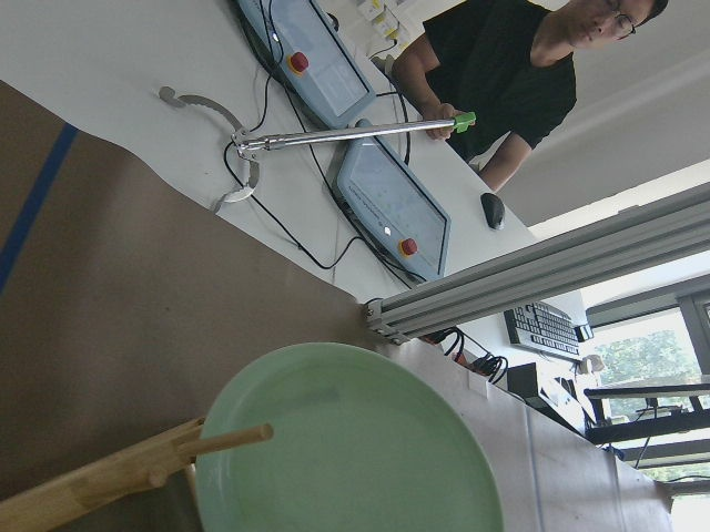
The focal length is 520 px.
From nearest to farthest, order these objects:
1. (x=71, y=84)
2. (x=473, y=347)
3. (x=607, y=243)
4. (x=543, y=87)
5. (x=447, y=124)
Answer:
1. (x=607, y=243)
2. (x=71, y=84)
3. (x=473, y=347)
4. (x=447, y=124)
5. (x=543, y=87)

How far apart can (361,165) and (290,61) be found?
0.21 m

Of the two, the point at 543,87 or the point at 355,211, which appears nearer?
the point at 355,211

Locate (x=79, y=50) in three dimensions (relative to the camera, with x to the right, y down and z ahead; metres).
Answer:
(-0.313, -0.248, 0.582)

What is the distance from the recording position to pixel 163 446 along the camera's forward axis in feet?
1.02

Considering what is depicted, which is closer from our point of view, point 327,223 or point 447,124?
point 327,223

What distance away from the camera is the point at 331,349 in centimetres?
35.2

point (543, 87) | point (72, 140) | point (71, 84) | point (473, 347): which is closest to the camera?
point (72, 140)

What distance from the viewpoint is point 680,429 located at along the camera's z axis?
1184 mm

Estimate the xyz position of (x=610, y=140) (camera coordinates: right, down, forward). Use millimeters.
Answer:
(1156, -585, 2335)

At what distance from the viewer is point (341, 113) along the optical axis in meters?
0.92

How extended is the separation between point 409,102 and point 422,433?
45.19 inches

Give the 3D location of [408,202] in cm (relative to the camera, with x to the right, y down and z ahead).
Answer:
(10.3, -13.0, 99.9)

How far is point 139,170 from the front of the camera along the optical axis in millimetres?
457

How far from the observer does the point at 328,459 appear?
13.69 inches

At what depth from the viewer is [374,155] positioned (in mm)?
962

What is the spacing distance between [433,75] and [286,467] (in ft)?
4.46

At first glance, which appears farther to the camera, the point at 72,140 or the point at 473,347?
the point at 473,347

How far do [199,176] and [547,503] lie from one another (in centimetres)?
75.4

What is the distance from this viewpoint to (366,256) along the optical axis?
88.2 cm

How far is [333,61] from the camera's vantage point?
0.96m

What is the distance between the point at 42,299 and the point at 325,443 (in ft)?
0.73

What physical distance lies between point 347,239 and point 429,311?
29.7 cm
